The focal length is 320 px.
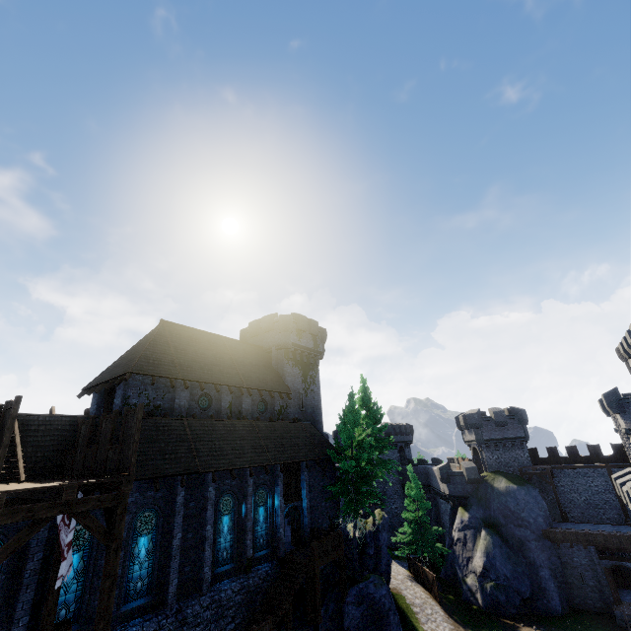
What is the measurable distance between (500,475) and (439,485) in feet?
30.6

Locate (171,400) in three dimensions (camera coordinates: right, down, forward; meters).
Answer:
(-10.01, 5.91, 21.86)

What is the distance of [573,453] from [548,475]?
5.59 meters

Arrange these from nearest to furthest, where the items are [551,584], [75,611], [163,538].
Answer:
[75,611] < [163,538] < [551,584]

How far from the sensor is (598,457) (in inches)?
1385

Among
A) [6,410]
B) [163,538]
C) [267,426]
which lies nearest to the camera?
[6,410]

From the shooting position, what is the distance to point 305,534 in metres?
23.9

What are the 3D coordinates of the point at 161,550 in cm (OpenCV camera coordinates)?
(-784, 1195, 1603)

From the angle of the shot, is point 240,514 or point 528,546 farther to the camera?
point 528,546

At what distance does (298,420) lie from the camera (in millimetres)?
31000

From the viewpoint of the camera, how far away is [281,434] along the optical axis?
26312mm

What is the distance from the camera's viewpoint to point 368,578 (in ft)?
71.5

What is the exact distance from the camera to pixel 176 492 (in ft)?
56.5

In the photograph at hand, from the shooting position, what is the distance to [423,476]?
4900 centimetres

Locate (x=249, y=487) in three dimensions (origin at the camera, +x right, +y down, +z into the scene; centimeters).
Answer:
(-435, 1141, 2092)

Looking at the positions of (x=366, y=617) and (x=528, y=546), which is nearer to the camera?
(x=366, y=617)

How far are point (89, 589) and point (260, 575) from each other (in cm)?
981

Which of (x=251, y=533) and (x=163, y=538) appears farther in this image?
(x=251, y=533)

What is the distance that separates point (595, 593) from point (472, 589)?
32.6 feet

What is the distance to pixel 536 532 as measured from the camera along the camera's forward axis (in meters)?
30.6

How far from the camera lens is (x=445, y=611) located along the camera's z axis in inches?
1091

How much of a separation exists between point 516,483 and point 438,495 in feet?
46.1

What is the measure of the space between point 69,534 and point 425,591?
111 ft
